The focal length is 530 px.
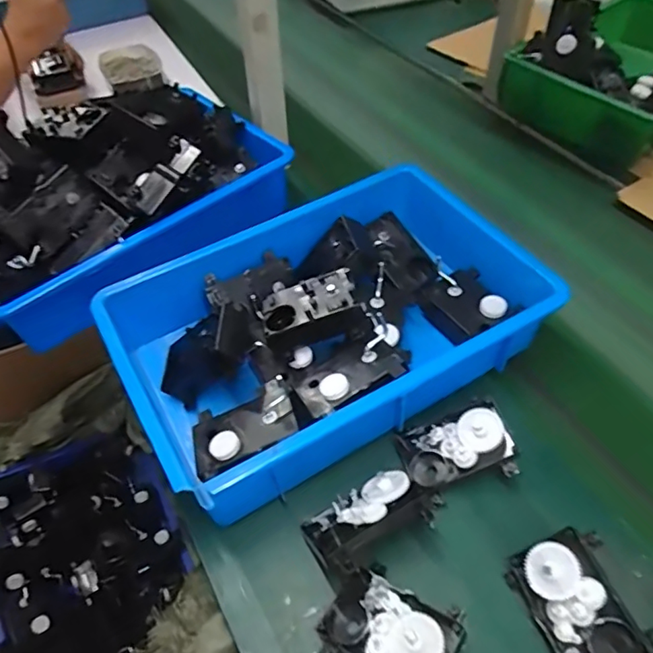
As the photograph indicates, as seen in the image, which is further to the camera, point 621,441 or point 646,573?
point 621,441

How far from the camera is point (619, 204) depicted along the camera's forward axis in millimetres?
733

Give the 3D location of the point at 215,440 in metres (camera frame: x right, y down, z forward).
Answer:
(-0.100, 0.103, 0.481)

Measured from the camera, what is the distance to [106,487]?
111.0 centimetres

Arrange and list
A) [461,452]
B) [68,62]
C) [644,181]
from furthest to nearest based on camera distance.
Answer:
[68,62]
[644,181]
[461,452]

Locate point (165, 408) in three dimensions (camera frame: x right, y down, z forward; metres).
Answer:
(-0.168, 0.086, 0.557)

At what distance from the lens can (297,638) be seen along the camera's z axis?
1.409 ft

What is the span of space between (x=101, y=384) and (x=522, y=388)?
0.88 meters

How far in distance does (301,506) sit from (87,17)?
1.17 meters

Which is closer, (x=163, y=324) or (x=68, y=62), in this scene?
(x=163, y=324)

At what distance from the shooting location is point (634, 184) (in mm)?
737

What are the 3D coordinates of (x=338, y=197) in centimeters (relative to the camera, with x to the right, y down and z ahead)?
(1.5, -15.3, 63.2)

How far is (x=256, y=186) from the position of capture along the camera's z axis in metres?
0.68

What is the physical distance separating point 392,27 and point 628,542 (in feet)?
3.90

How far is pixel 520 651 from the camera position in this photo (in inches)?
16.28

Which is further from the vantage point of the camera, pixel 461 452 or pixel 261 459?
pixel 461 452

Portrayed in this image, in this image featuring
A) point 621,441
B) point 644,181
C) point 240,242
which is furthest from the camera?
point 644,181

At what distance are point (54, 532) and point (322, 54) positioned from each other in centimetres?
123.7

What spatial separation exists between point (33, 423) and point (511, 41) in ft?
3.66

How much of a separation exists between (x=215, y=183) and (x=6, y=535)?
33.13 inches

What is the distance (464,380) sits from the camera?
0.55 metres

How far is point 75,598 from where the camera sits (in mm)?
954

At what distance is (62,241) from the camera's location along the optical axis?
615 millimetres
